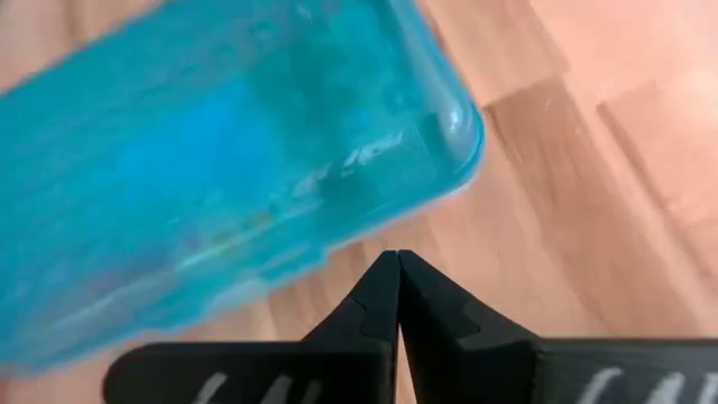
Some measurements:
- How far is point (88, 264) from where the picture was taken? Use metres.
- 0.177 m
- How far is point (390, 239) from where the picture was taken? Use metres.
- 0.163 m
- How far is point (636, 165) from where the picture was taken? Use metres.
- 0.146 m
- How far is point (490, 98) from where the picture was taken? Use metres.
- 0.167 m
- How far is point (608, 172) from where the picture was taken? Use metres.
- 0.148 m
